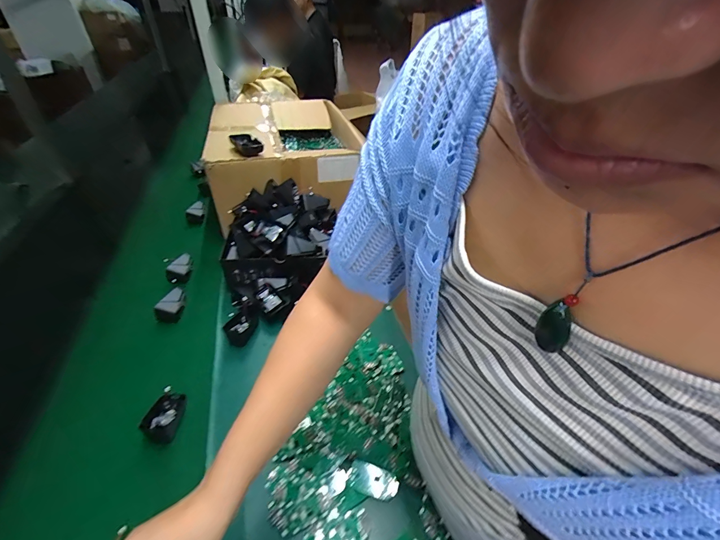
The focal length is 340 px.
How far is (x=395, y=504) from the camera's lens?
44.1 cm

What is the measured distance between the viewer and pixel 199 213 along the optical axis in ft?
3.275

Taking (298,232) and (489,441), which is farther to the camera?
(298,232)

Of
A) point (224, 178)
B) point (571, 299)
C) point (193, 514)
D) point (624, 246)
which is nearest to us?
point (624, 246)

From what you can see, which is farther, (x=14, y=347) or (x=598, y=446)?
(x=14, y=347)

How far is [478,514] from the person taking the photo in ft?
1.020

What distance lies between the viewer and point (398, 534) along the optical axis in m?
0.413

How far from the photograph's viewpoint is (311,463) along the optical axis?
47.3 cm

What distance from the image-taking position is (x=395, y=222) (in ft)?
0.868

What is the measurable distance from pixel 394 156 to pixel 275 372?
0.725 ft

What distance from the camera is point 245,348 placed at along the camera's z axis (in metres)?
0.631

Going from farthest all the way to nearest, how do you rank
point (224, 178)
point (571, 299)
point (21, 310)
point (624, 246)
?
1. point (21, 310)
2. point (224, 178)
3. point (571, 299)
4. point (624, 246)

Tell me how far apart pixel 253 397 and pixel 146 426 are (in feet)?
1.003

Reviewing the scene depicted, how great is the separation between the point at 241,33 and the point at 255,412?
2169mm

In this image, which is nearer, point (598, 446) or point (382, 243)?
point (598, 446)

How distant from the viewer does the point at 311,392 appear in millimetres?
337

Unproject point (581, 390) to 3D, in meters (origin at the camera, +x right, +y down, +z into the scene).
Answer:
(0.110, 0.060, 0.171)

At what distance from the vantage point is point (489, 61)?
0.191 metres

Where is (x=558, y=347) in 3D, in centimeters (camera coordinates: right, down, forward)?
(10.2, 4.0, 17.8)

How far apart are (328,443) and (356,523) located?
10.0cm

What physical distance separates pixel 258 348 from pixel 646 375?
59.2 cm

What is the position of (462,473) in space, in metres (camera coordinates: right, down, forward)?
(0.096, 0.193, 0.325)

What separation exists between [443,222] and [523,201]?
0.160ft
